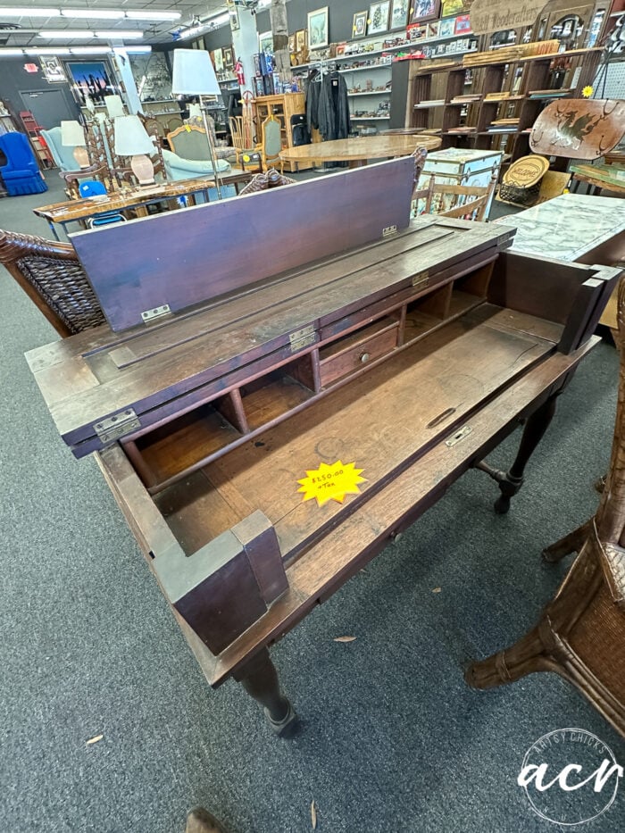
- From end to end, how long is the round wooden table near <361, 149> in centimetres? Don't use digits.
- One hundred twenty-two centimetres.
